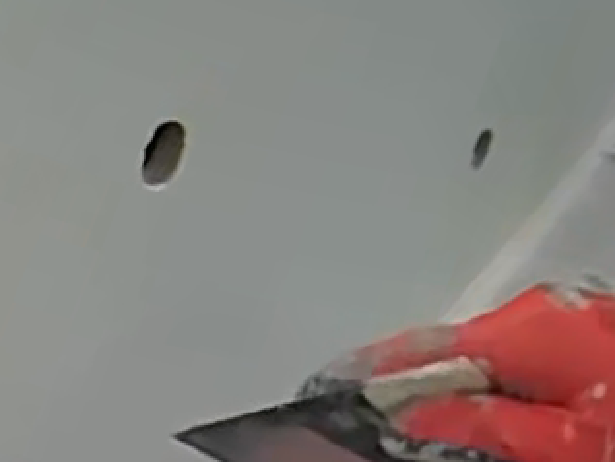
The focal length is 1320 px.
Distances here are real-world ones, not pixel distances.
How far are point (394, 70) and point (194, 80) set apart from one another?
0.164 m

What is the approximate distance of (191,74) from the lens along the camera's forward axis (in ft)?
3.089

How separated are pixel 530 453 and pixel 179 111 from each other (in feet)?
1.896

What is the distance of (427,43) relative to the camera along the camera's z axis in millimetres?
998

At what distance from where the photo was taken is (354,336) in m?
1.280

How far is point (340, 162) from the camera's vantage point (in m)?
1.098

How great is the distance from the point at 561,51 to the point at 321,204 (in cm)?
24.0

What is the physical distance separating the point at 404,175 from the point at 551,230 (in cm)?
14.8

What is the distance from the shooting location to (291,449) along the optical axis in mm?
493

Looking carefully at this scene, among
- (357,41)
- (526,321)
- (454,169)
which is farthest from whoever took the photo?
(454,169)

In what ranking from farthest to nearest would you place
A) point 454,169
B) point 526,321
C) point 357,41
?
point 454,169, point 357,41, point 526,321

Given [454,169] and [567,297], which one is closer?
[567,297]

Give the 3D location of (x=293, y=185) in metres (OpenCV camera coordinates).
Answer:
(-0.012, -0.038, 1.106)

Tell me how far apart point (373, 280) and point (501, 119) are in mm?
208

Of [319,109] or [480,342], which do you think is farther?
[319,109]

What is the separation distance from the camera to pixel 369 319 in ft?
4.194

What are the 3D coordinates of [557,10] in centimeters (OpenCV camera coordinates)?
(19.9, -17.6, 105.3)

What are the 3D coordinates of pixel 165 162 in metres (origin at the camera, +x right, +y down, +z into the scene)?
(-0.066, -0.032, 0.612)

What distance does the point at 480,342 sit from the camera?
464mm

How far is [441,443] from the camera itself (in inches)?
18.50

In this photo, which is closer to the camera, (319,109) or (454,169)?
(319,109)

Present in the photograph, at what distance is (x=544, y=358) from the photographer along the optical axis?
46.2 cm

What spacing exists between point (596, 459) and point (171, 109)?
0.584 metres
